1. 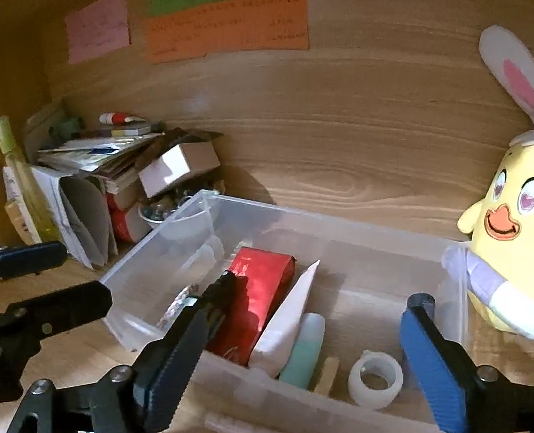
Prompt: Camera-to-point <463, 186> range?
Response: 28.8 centimeters

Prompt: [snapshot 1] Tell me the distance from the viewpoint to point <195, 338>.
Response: 10.3 centimeters

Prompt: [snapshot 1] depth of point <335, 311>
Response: 26.5 centimeters

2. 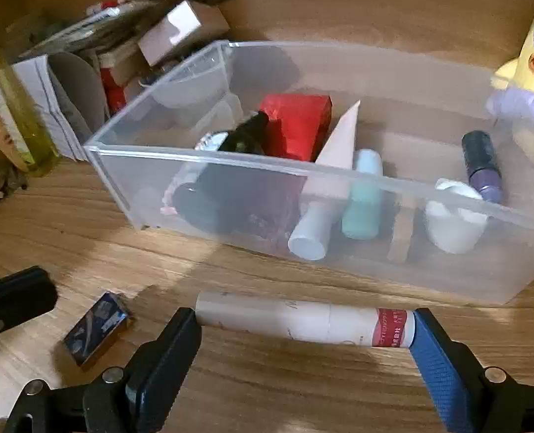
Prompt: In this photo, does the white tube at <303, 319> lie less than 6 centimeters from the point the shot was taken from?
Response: nope

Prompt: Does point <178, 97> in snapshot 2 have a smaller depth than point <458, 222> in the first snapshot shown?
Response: yep

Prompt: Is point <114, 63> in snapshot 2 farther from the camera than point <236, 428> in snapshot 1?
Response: yep

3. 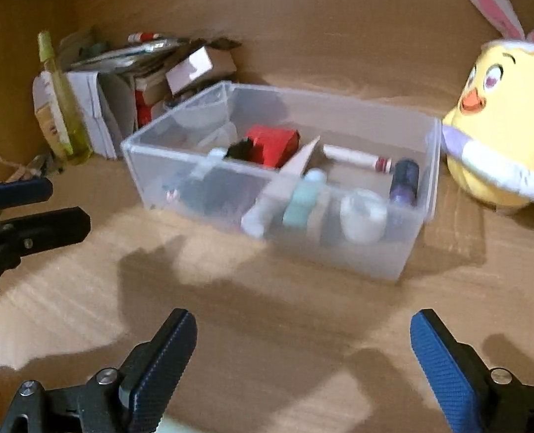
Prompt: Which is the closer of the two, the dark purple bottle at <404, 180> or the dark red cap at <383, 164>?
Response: the dark purple bottle

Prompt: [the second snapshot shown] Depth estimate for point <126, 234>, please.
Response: 21.4 centimeters

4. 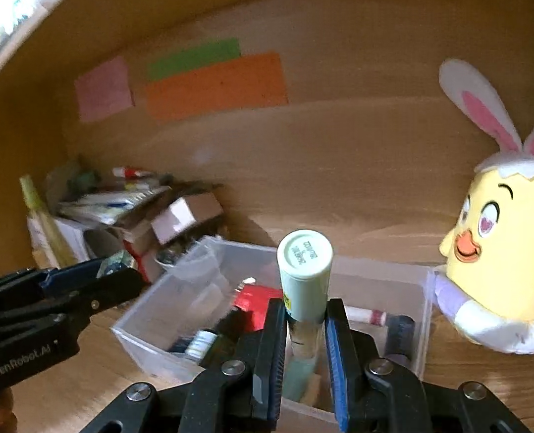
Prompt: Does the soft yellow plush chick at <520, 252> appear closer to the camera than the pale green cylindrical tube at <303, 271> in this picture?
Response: nope

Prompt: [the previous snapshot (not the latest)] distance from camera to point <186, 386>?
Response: 16.8 centimeters

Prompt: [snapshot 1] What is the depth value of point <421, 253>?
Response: 23.9 centimeters

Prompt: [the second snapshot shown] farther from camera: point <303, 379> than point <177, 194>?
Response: nope

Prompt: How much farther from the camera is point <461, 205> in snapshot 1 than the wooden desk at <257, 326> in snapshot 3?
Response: 10.2 centimeters

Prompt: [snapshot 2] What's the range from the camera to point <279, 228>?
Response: 15.4 centimeters

